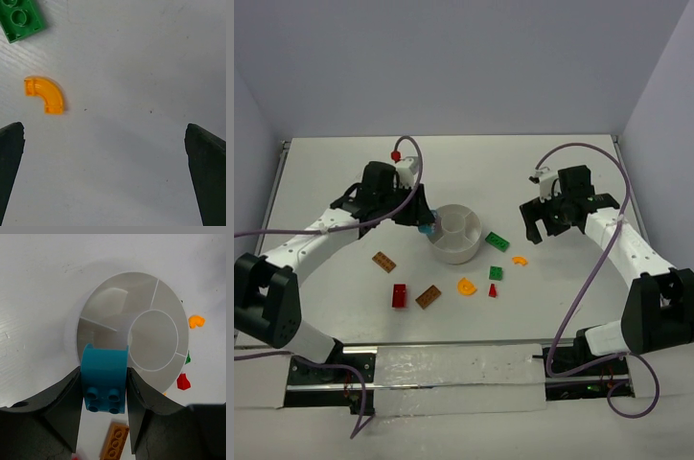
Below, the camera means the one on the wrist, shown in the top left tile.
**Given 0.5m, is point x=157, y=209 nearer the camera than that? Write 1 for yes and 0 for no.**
1

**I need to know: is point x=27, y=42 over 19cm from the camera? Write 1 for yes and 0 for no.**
1

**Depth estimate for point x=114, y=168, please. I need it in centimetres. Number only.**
27.3

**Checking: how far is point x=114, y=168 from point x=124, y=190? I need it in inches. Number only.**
1.0

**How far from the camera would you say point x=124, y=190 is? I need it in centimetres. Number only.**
28.1

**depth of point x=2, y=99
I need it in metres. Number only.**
0.256

